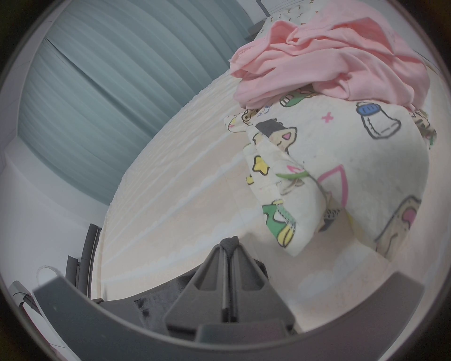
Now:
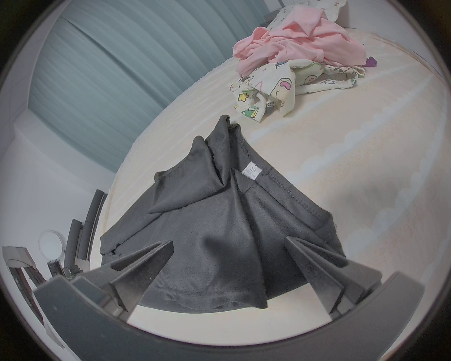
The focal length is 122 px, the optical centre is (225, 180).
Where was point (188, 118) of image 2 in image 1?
[172, 171]
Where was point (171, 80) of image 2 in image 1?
[157, 106]
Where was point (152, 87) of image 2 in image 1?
[138, 115]
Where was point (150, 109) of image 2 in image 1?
[138, 138]
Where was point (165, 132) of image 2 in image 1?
[147, 184]
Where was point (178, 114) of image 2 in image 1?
[162, 156]
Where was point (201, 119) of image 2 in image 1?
[189, 183]
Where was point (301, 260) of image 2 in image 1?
on the gripper
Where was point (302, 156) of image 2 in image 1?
out of view
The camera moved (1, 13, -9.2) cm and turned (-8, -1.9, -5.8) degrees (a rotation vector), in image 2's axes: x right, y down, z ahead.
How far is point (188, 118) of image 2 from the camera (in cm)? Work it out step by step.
Match in image 1: (172, 171)
Lens distortion: too large to triangulate
Depth ≈ 36.0 cm
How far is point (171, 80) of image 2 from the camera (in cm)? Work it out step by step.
Match in image 1: (157, 106)
Lens distortion: too large to triangulate
Depth ≈ 102.4 cm
